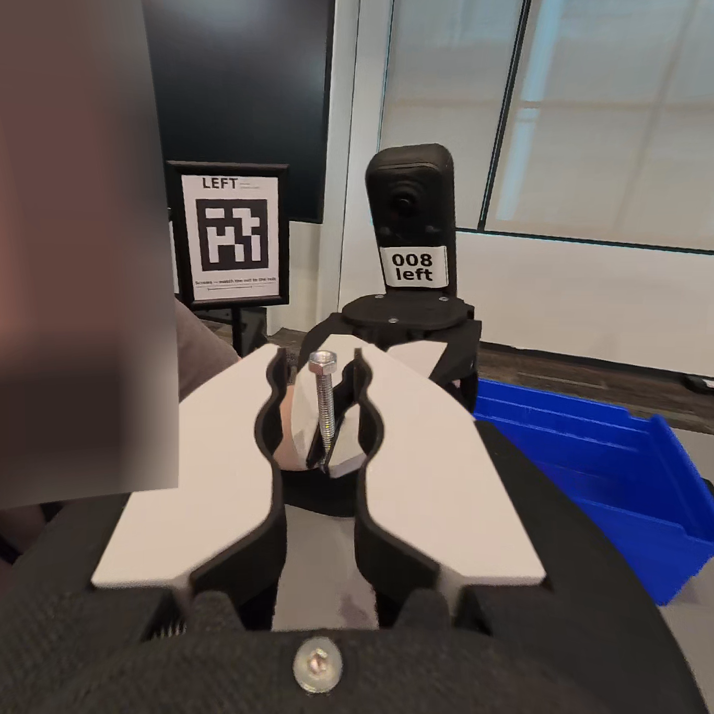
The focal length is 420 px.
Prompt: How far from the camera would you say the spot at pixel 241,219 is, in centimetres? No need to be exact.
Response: 91 centimetres

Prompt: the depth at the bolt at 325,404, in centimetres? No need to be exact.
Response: 15 centimetres

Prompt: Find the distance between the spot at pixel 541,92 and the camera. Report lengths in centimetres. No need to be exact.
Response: 252 centimetres

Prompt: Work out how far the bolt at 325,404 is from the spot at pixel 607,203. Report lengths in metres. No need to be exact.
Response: 3.02 metres

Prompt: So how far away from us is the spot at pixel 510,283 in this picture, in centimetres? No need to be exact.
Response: 284 centimetres

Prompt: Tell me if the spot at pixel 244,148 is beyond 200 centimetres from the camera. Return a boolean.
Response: false

